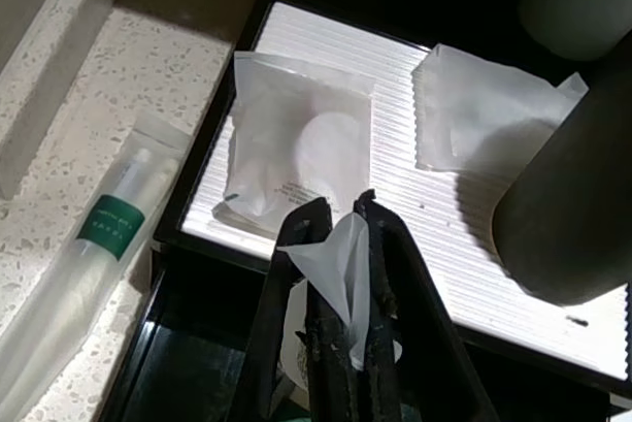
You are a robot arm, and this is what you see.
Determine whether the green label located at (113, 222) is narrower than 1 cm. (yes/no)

no

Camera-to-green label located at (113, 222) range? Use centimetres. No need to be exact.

32

